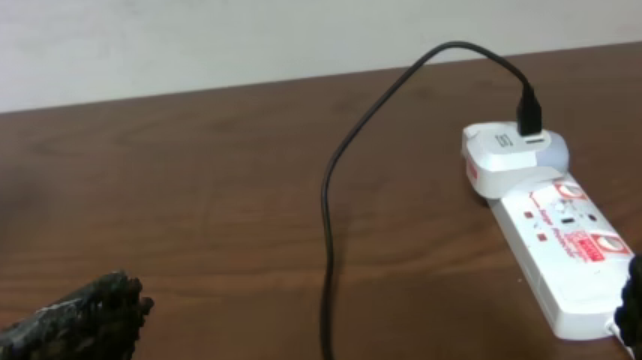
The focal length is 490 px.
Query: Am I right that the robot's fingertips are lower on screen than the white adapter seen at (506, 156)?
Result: yep
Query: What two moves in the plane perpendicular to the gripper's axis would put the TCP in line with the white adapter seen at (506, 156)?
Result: right 0.094 m, down 0.082 m
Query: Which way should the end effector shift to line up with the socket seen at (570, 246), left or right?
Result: right
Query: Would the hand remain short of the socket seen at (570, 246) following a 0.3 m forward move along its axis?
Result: nope
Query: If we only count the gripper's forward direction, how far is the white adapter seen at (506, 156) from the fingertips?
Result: 0.228 m
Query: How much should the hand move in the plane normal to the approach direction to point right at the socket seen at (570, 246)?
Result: right 0.122 m, down 0.113 m
